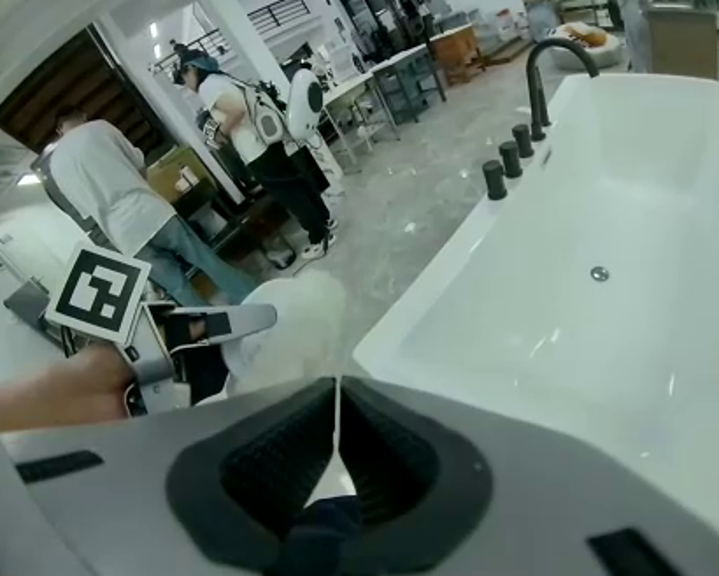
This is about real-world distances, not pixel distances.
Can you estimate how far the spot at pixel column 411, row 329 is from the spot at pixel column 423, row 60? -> The real-world distance between the spot at pixel column 423, row 60 and the spot at pixel column 411, row 329 is approximately 3.68m.
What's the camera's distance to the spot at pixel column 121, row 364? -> The spot at pixel column 121, row 364 lies at roughly 0.15m from the camera.
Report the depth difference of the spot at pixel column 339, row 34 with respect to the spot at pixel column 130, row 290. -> Behind the spot at pixel column 130, row 290, at a greater camera distance, sits the spot at pixel column 339, row 34, by 5.99m.
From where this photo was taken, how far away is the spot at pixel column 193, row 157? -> The depth at the spot at pixel column 193, row 157 is 1.86m.
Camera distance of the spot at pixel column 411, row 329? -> From where the picture was taken, the spot at pixel column 411, row 329 is about 0.48m away.
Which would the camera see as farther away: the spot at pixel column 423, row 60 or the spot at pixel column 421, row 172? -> Of the spot at pixel column 423, row 60 and the spot at pixel column 421, row 172, the camera is farther from the spot at pixel column 423, row 60.
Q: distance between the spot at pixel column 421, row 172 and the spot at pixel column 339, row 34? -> Taking depth into account, the spot at pixel column 421, row 172 and the spot at pixel column 339, row 34 are 8.31m apart.
